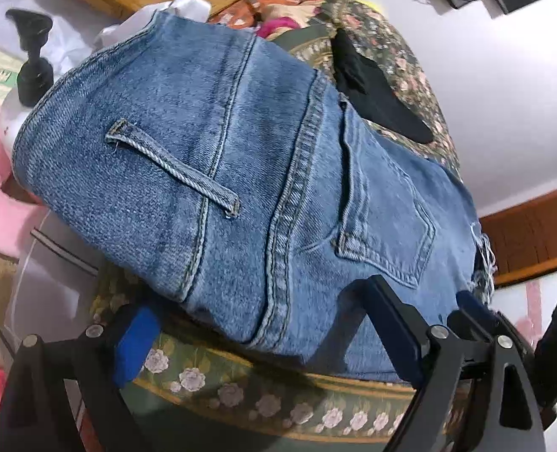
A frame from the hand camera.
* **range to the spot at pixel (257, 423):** 8.7 centimeters.
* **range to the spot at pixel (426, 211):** 20.6 centimeters.
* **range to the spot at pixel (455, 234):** 23.5 centimeters.
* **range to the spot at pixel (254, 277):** 9.0 centimeters.
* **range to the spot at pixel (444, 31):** 94.3 centimeters.
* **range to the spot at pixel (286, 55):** 14.3 centimeters.
